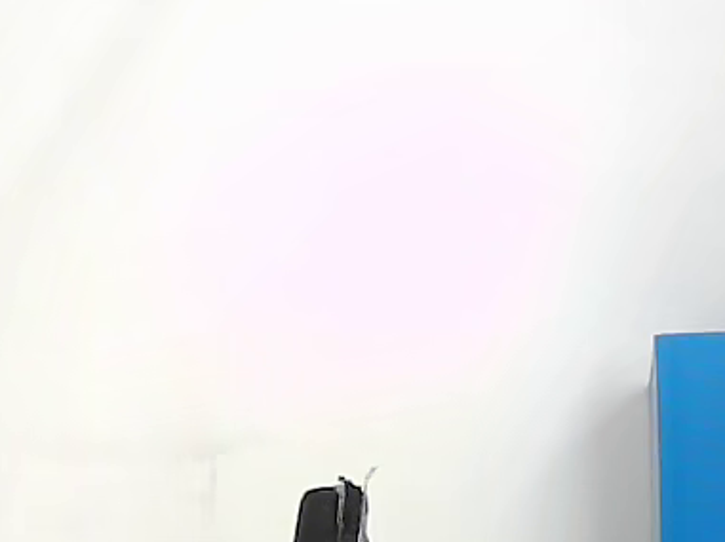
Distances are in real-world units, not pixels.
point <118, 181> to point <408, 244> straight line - 6.3 cm
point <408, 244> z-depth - 25.0 cm
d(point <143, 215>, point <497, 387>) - 8.0 cm
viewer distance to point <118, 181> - 26.6 cm
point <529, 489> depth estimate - 23.4 cm
